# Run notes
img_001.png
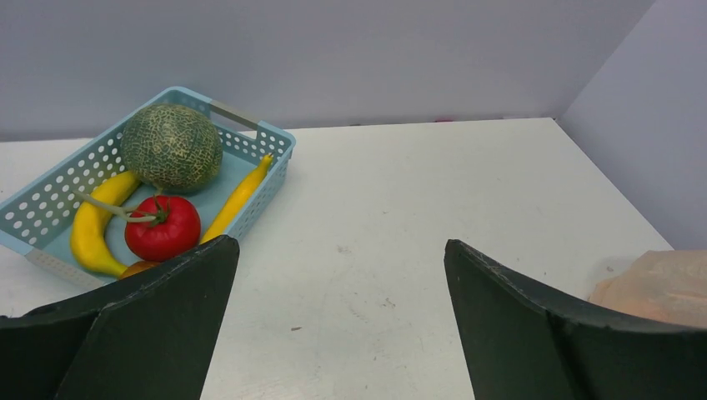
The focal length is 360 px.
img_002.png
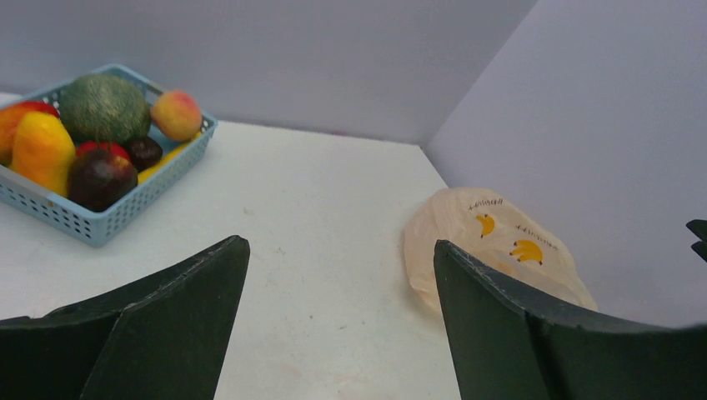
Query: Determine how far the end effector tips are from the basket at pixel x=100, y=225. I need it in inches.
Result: 17.1 inches
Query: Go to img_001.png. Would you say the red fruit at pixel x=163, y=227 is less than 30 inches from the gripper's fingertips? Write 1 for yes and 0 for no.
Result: 1
